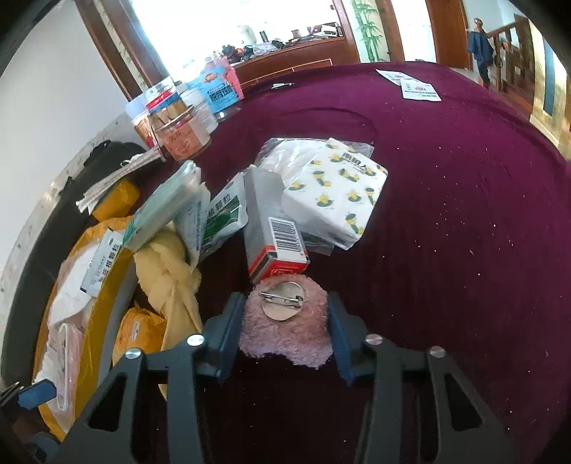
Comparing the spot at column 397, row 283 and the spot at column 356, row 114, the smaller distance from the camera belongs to the spot at column 397, row 283.
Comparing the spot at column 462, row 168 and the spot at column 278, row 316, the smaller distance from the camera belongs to the spot at column 278, row 316.
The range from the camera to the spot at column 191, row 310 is 13.4 cm.
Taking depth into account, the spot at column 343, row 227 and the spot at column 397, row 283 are 4.7 cm apart.
